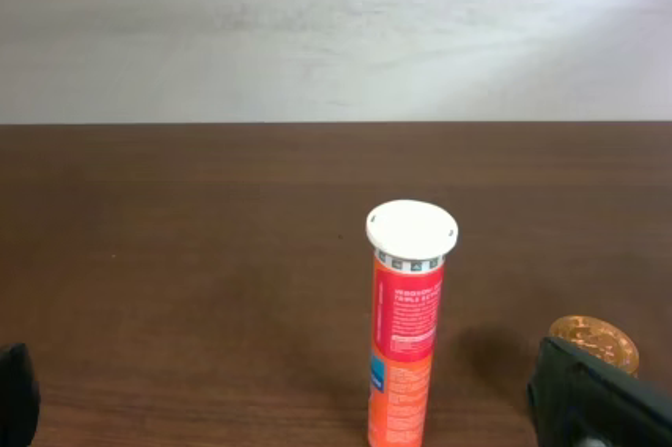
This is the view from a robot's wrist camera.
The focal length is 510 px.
Only counting the approach direction, the white cap located at (409,225) is forward of the fingertip plane by 4 in.
To bring the tool in line with the white cap located at (409,225), nudge it right.
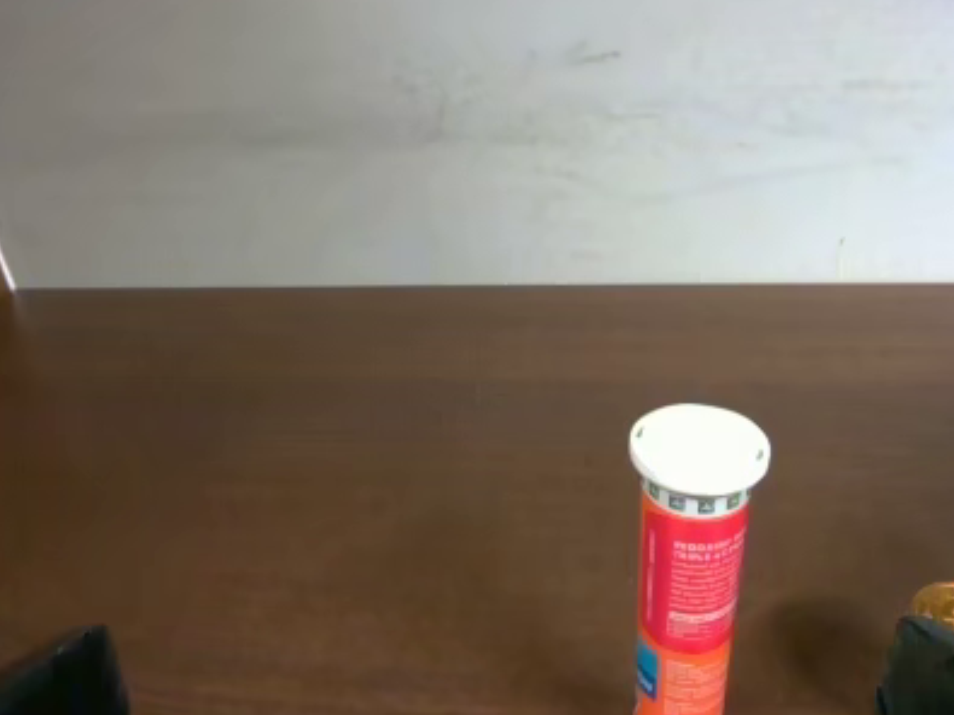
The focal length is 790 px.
Only counting the approach direction, the white cap located at (696,445) is forward of the fingertip plane by 4 in.
To bring the tool in line with the white cap located at (696,445), nudge it right.
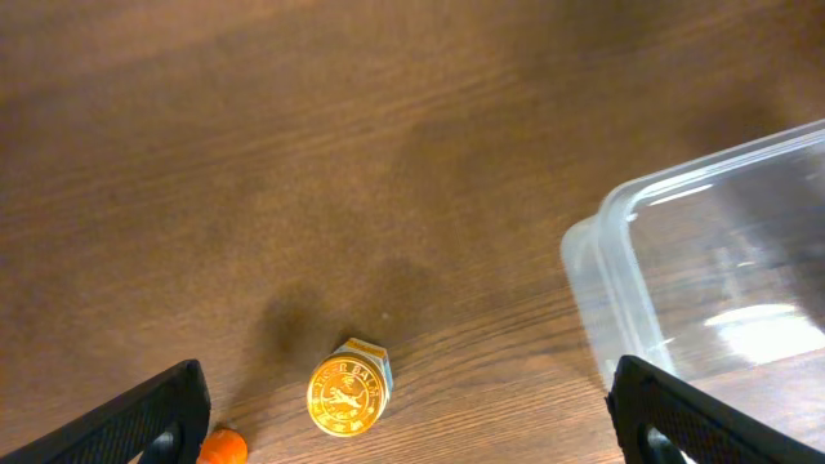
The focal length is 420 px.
Only counting the approach direction, the small gold-lidded jar located at (351,382) is forward of the fingertip plane by 3 in.
To bring the tool in line with the small gold-lidded jar located at (351,382), nudge it left.
